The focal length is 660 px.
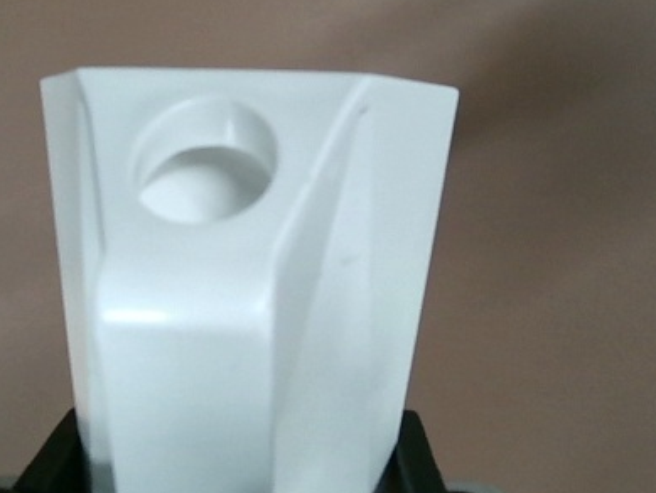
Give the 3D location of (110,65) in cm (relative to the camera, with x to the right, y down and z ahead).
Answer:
(-18.4, -15.3, 53.3)

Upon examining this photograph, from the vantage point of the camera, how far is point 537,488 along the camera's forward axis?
620 mm

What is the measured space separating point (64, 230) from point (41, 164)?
0.463 metres

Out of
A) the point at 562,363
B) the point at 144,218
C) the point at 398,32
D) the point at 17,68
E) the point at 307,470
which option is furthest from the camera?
the point at 562,363

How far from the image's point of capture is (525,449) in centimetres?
61.6

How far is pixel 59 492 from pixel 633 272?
23.68 inches

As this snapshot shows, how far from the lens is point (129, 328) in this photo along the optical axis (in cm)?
8.5

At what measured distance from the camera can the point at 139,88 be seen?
0.341 ft

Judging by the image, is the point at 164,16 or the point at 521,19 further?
the point at 521,19

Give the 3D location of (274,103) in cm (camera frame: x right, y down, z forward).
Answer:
(-0.9, -2.2, 10.1)

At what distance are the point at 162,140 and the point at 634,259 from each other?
0.609 meters

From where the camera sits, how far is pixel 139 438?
0.095 metres

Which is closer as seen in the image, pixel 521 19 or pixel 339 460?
pixel 339 460

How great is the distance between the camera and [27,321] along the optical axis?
534mm

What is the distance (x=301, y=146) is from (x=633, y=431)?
0.636m

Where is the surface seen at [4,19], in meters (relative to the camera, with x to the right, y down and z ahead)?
(-0.270, -0.189, 0.516)

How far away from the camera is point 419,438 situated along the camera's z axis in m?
0.145

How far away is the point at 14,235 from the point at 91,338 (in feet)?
1.612

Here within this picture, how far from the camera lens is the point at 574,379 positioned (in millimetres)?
621

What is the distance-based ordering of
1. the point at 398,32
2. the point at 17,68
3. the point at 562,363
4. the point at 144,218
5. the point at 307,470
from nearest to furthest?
the point at 144,218 → the point at 307,470 → the point at 17,68 → the point at 398,32 → the point at 562,363

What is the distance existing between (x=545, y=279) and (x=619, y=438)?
0.166 m

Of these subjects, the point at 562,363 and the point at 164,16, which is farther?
the point at 562,363

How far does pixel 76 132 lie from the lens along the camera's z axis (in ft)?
0.342
